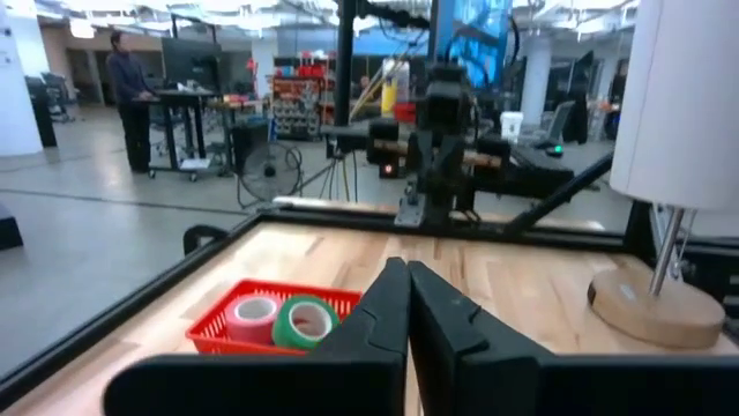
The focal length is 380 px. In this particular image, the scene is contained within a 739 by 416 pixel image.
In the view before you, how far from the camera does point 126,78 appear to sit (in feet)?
12.189

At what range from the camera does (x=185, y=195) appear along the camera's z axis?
350.7cm

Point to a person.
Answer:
(121, 75)

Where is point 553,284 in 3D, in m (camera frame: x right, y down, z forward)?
(0.274, 0.111, 0.564)

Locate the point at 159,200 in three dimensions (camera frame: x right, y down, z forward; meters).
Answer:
(-1.939, -0.099, 3.386)

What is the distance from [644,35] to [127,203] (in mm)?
3786

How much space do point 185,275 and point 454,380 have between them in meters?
0.583

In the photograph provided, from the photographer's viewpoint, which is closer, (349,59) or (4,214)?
(349,59)

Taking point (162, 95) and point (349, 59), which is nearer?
point (349, 59)

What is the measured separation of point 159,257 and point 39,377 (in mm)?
2255

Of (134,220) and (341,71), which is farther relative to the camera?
(134,220)

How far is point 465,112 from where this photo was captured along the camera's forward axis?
0.508 m

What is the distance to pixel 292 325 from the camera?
35.1cm

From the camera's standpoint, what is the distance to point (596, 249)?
0.680 meters

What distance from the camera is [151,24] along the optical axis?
4548 millimetres

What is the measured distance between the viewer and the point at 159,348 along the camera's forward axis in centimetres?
41.5

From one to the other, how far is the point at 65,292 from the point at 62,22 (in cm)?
422.7

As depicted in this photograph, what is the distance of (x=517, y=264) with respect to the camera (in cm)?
62.5
